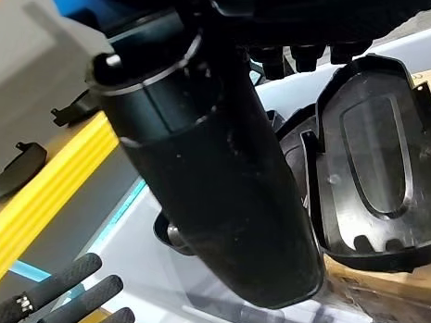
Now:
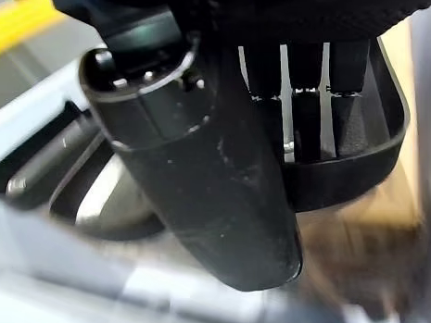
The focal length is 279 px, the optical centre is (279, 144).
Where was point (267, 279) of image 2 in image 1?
on the gripper
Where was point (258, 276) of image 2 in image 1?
on the gripper
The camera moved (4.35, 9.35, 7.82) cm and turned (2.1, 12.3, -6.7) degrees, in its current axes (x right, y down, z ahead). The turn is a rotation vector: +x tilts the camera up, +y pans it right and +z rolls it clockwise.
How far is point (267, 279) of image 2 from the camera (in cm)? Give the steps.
Same point in image 1: it moves with the camera, so can't triangulate
Depth by eye ≈ 9.3 cm
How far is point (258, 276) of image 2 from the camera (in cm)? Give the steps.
Same point in image 1: it moves with the camera, so can't triangulate
Depth by eye ≈ 9.1 cm
